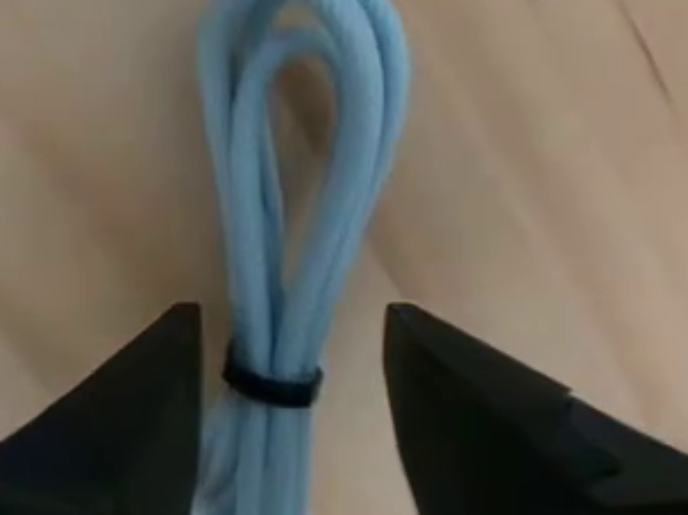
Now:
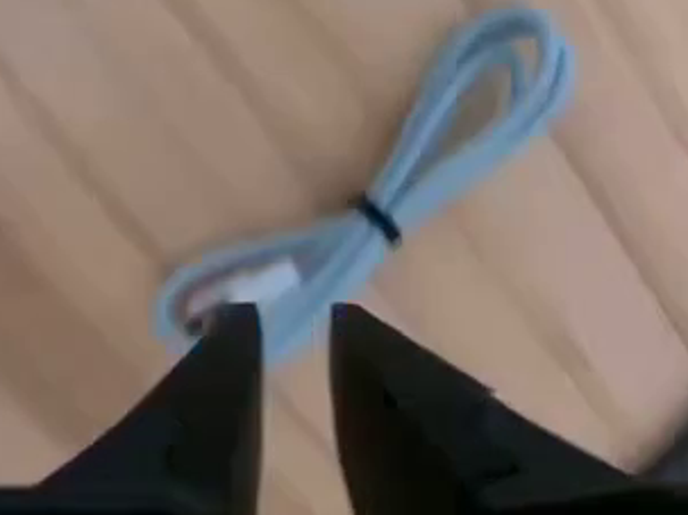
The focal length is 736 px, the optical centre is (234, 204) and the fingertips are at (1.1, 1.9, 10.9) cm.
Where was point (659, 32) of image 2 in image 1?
[623, 256]
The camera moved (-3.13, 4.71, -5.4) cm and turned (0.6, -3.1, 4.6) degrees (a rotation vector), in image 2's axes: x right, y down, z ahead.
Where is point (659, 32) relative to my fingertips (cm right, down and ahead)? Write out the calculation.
In image 1: (623, 256)
Lens distortion: small
Corrected for the turn = (623, 256) rotated by (-0.6, 3.1, -4.6) degrees = (679, 231)
Parallax in y = 231 - 32 = 199 px
Pixels from centre = 231 - 204 = 27 px
Depth = (focal length * move down - pixels from centre * move ahead) / parallax = (736 * 4.71 - 27 * (-5.4)) / 199 = (3466.56 - (-145.8)) / 199 = 3612.36 / 199 = 18.2 cm
Right of the camera = (x - centre x) * depth / focal length = (659 - 234) * 18.2 / 736 = 10.5 cm
Down from the camera = (y - centre y) * depth / focal length = (32 - 204) * 18.2 / 736 = -4.3 cm
From the fingertips = (right, down, depth) - fingertips = (10.5, -4.3, 18.2) - (1.1, 1.9, 10.9) = (9.4, -6.2, 7.3) cm
Would the fingertips close on that exact spot? no
